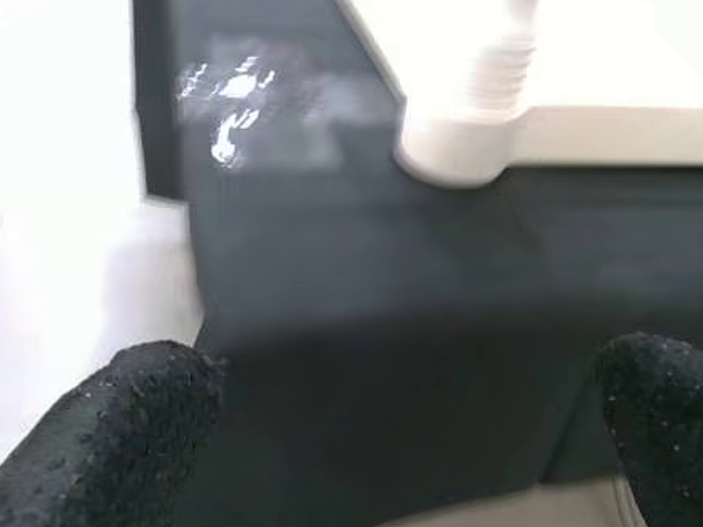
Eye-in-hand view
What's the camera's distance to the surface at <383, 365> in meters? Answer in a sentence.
The surface at <383, 365> is at a depth of 0.230 m.
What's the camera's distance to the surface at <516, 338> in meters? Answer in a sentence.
The surface at <516, 338> is at a depth of 0.239 m.
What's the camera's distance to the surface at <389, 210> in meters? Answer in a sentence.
The surface at <389, 210> is at a depth of 0.279 m.
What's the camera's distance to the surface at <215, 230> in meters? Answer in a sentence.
The surface at <215, 230> is at a depth of 0.254 m.
